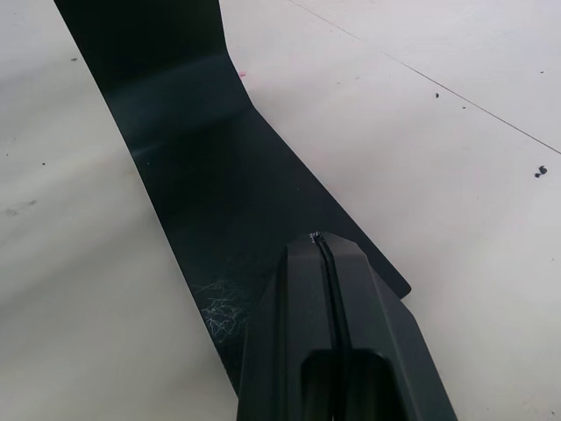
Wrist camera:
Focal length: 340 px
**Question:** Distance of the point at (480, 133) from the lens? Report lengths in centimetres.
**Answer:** 13.5cm

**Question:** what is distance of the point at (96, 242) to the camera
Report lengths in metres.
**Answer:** 0.110m

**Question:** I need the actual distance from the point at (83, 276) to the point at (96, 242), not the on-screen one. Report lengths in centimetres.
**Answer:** 1.1cm

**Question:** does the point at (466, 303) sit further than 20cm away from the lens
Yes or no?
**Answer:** no

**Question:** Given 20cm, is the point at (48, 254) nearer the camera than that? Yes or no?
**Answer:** yes

